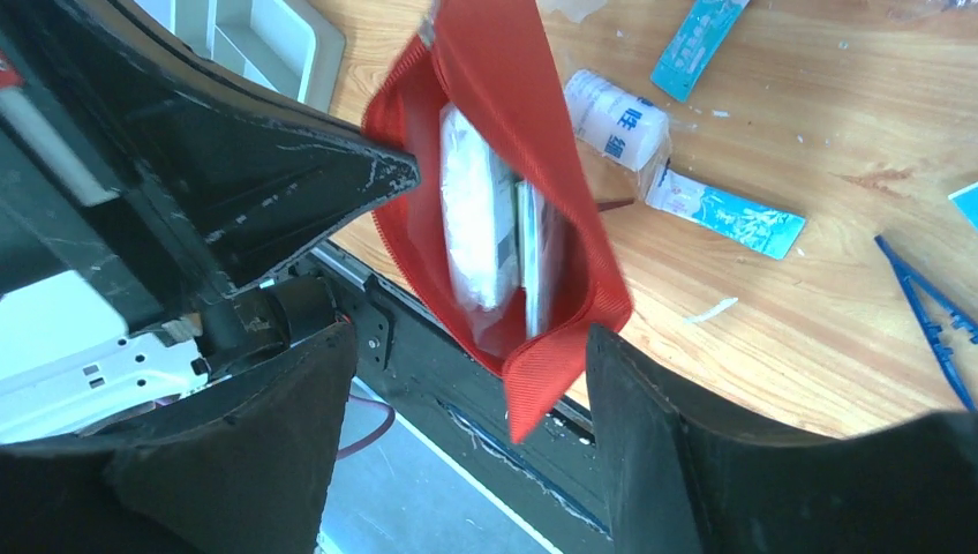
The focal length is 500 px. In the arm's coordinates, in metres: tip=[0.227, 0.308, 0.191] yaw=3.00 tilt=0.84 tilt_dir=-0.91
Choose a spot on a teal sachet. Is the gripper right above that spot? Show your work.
Teal sachet: at (727, 212)
Going straight down, the gripper lands at: (671, 225)
Offset right in the image ~ 0.029 m
Offset up in the image ~ 0.011 m
Image right, in the arm's axes = (cos(yaw), sin(yaw)) = (cos(3.00), sin(3.00)) = (-0.990, 0.141)
Image up, in the arm's axes = (-sin(yaw), cos(yaw)) = (-0.141, -0.990)
Move = offset right * image right + offset up * image up = 0.029 * (-0.990, 0.141) + 0.011 * (-0.141, -0.990) = (-0.030, -0.007) m
Target = tip + move = (0.227, 0.308) + (-0.030, -0.007) = (0.197, 0.301) m
Distance to move = sqrt((-0.030)**2 + (-0.007)**2) = 0.031 m
Lined up (within 0.02 m)? 0.031 >= 0.02, so no
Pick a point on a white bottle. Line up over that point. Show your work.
White bottle: at (616, 121)
Going straight down, the gripper lands at: (671, 225)
Offset right in the image ~ -0.023 m
Offset up in the image ~ 0.056 m
Image right, in the arm's axes = (cos(yaw), sin(yaw)) = (cos(3.00), sin(3.00)) = (-0.990, 0.141)
Image up, in the arm's axes = (-sin(yaw), cos(yaw)) = (-0.141, -0.990)
Move = offset right * image right + offset up * image up = -0.023 * (-0.990, 0.141) + 0.056 * (-0.141, -0.990) = (0.015, -0.059) m
Target = tip + move = (0.227, 0.308) + (0.015, -0.059) = (0.242, 0.249) m
Distance to move = sqrt(0.015**2 + (-0.059)**2) = 0.061 m
Lined up to begin with (within 0.02 m)? 0.061 >= 0.02, so no
